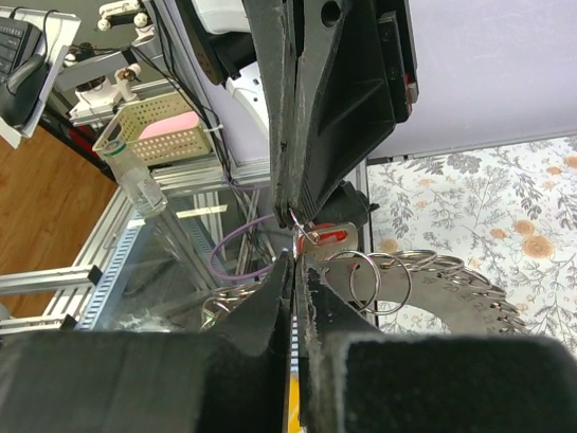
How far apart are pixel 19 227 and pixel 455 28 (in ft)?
6.541

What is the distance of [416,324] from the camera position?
0.546 meters

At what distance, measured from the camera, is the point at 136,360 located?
3.3 centimetres

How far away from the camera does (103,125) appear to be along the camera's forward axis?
1354 millimetres

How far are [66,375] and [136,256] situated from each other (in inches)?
32.32

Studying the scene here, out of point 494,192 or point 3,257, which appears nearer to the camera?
point 494,192

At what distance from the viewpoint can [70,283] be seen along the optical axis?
0.775 metres

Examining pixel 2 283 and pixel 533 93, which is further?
pixel 2 283

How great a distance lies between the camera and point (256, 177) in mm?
881

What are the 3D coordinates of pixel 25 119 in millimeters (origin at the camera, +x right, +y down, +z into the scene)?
(-351, -130, 554)

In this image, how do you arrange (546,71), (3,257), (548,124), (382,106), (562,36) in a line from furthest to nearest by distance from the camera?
(3,257), (548,124), (546,71), (562,36), (382,106)

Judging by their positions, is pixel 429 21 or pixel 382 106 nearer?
pixel 382 106

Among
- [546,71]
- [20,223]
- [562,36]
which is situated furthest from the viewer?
[20,223]

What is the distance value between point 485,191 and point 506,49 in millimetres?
250

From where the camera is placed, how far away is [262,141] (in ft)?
2.894

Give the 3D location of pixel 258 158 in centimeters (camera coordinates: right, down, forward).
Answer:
(-6.5, -12.8, 90.9)

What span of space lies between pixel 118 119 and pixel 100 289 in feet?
1.817

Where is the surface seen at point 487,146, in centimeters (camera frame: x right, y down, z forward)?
(37.5, -13.2, 76.4)

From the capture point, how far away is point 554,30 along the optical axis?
660 millimetres

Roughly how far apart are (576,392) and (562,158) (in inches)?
31.29

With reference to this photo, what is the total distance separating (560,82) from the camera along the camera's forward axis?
2.355 ft

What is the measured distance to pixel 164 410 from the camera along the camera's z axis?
3.1cm

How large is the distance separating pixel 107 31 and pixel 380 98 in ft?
6.598
